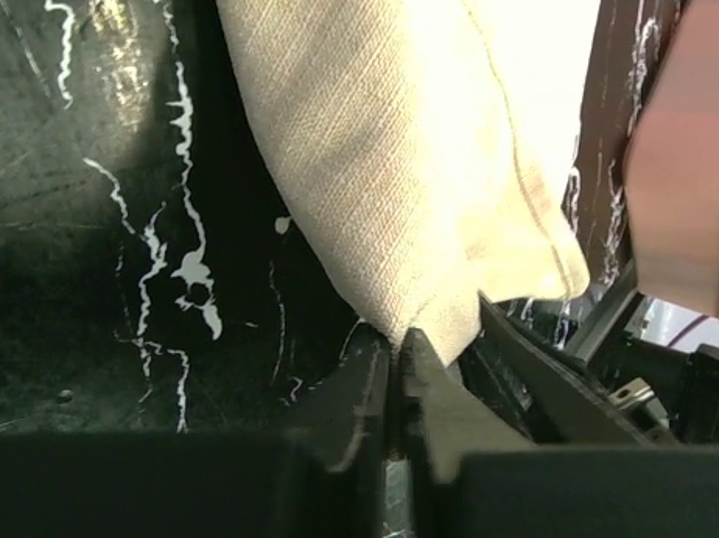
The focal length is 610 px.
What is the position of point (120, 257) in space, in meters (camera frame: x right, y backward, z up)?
(-0.052, -0.137, 0.003)

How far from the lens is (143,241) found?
14.1 cm

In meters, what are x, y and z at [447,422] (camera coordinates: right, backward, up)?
(0.013, -0.085, -0.022)

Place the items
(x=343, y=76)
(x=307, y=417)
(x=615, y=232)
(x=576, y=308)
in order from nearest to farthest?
1. (x=307, y=417)
2. (x=343, y=76)
3. (x=576, y=308)
4. (x=615, y=232)

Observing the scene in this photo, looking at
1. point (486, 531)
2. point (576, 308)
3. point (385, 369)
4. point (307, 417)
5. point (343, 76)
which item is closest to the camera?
point (486, 531)

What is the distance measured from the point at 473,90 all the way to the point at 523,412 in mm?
110

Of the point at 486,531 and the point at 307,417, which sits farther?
the point at 307,417

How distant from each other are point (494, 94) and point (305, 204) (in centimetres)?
10.2

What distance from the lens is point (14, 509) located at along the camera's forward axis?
1.31 inches

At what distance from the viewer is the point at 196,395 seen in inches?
6.49

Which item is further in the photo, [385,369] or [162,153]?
[162,153]

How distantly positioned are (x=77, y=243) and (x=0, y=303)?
0.018 meters

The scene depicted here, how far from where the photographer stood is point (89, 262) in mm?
132

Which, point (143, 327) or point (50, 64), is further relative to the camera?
point (143, 327)

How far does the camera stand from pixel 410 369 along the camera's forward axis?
11.3 centimetres

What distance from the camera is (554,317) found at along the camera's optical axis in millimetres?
401

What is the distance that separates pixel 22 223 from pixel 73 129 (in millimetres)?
20

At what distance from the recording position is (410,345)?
0.418 ft

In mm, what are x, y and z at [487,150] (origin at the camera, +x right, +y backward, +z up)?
(46, -213, 42)

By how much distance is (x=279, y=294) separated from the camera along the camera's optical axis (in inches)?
7.11

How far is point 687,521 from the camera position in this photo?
0.100ft

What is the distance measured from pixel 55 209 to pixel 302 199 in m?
0.051

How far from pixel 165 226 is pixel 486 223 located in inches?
4.95
